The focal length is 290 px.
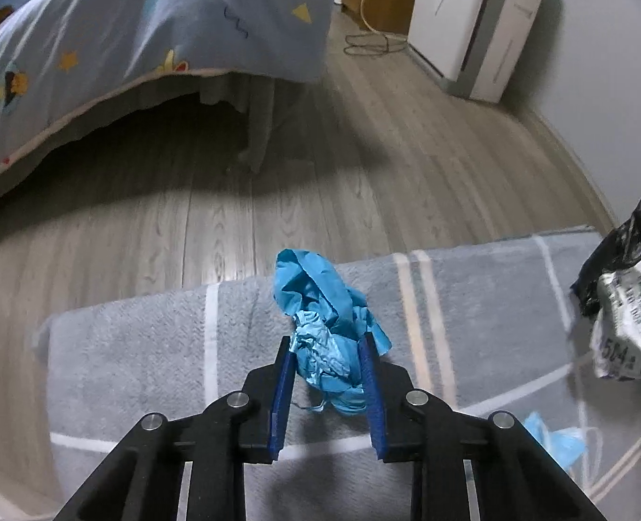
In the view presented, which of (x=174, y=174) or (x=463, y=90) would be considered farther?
(x=463, y=90)

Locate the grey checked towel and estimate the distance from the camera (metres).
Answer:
(141, 363), 0.139 metres

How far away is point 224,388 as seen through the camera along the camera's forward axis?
0.137m

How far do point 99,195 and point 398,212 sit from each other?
2.075 ft

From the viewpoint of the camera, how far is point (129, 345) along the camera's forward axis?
0.142 metres

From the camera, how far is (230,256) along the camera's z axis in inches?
17.18

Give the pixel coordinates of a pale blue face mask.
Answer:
(555, 438)

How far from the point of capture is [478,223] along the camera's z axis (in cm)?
48.7

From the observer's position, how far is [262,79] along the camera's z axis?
414 mm

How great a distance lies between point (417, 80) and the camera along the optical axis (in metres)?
0.766

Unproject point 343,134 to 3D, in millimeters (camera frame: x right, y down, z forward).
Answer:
(49, -276, 589)

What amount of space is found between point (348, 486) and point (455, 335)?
10.5cm

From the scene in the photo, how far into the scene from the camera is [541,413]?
128 mm

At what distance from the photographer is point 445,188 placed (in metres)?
0.525

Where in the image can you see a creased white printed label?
[639,320]

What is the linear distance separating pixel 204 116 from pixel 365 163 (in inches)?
16.57

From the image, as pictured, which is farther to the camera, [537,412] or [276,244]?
[276,244]

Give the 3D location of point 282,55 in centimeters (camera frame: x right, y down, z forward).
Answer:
(-5.9, -31.3, 35.8)

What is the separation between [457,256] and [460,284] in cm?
2.0

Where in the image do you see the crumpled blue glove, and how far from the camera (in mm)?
(327, 325), 107 mm

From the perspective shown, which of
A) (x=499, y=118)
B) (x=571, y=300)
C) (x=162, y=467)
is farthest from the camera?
(x=499, y=118)
